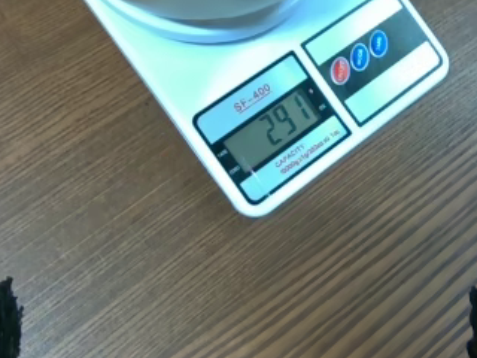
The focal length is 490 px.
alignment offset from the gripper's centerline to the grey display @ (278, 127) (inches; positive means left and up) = (-0.4, -1.3)
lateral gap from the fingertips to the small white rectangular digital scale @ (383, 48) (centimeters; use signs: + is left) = -7.1
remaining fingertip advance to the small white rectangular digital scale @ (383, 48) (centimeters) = 19.6
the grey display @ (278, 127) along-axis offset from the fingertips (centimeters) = 15.9
